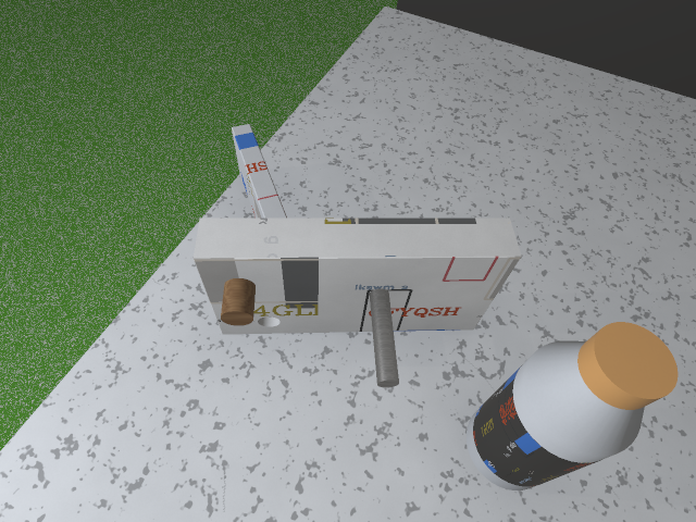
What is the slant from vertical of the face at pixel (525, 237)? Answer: 90 degrees
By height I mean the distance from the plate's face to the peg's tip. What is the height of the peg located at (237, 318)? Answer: 2.0 cm
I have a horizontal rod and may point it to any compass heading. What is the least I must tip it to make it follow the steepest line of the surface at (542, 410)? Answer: 65 degrees
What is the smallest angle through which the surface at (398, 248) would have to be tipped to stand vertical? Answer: 90 degrees
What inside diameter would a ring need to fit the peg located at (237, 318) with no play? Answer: 1.7 cm
